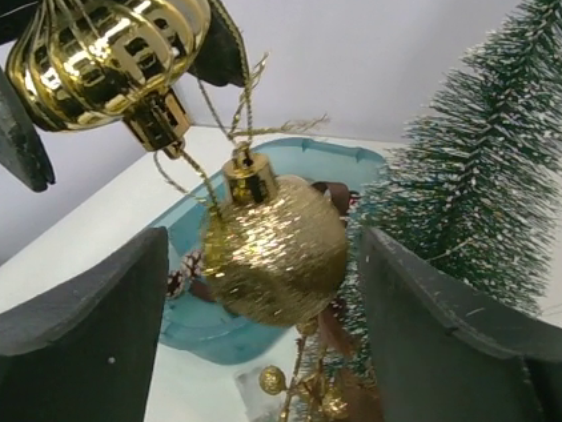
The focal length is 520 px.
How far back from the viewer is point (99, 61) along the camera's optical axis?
8.1 cm

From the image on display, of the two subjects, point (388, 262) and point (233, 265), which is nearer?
point (388, 262)

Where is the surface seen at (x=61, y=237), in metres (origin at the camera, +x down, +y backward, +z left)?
(0.046, -0.896, 0.381)

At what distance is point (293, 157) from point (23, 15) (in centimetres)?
65.7

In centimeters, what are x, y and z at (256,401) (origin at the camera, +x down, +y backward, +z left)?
(19.2, -53.8, 2.5)

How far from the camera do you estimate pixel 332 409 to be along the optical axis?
0.237 m

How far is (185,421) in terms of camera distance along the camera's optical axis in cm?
54.0

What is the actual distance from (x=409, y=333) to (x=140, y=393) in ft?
0.199

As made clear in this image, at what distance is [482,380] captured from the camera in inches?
2.55

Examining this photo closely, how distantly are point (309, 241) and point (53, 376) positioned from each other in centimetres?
8.4

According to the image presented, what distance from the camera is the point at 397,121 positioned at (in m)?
0.872

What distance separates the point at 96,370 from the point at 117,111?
0.142 ft

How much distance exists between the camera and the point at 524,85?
0.205m

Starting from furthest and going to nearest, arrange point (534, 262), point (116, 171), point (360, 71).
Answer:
point (116, 171)
point (360, 71)
point (534, 262)

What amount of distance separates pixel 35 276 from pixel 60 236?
0.330ft

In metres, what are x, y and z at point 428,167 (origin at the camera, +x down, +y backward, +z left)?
(-0.019, -0.222, -0.062)

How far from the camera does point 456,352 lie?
7.4cm

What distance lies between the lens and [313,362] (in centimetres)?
24.8

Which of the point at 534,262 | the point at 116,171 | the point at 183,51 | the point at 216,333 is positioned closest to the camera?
the point at 183,51

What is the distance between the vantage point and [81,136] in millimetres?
995

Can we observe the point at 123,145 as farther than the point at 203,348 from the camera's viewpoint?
Yes

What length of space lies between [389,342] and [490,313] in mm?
30

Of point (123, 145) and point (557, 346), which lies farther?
point (123, 145)
